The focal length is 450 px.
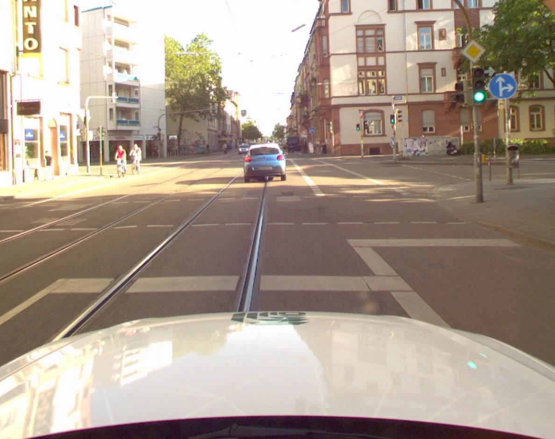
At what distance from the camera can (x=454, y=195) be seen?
41.0 ft

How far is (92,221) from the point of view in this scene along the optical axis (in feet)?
31.7

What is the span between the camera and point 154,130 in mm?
60896

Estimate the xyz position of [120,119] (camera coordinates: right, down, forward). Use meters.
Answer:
(-19.78, -12.36, 55.05)

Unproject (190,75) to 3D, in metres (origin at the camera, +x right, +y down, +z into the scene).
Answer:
(-14.72, -23.66, 72.80)

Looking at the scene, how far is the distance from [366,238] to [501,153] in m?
32.3

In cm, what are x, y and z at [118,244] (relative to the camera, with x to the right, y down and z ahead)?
(-253, 36, 732)

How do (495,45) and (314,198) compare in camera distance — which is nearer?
(314,198)

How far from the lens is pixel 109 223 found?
30.8 ft

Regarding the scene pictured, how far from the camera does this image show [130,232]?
8261 millimetres

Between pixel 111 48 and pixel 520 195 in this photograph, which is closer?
pixel 520 195

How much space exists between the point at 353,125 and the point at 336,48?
7.47 meters

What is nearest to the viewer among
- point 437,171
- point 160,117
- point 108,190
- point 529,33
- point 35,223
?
point 35,223

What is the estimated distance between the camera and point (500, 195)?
11.5 metres

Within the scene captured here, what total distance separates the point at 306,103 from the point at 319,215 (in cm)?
6733

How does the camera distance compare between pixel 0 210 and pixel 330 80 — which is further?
pixel 330 80

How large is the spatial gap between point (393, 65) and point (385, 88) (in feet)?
7.44

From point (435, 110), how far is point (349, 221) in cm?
3719

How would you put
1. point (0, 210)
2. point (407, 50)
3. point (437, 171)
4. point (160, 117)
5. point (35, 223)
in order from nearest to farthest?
point (35, 223)
point (0, 210)
point (437, 171)
point (407, 50)
point (160, 117)

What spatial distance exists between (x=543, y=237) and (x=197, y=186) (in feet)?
39.9

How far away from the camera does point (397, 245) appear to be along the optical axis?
702cm

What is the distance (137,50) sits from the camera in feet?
179

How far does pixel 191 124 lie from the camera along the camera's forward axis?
77.6m
